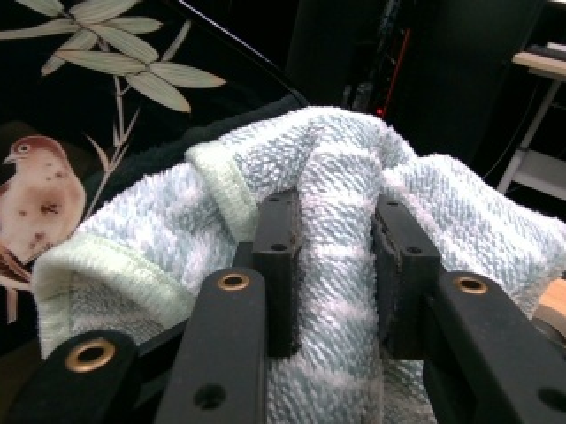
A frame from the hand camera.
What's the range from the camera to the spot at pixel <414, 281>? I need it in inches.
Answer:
Approx. 2.9 inches.
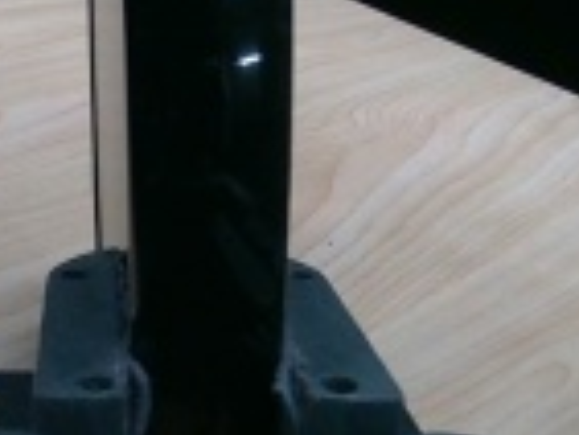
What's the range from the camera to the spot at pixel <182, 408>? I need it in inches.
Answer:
Approx. 3.3 inches.
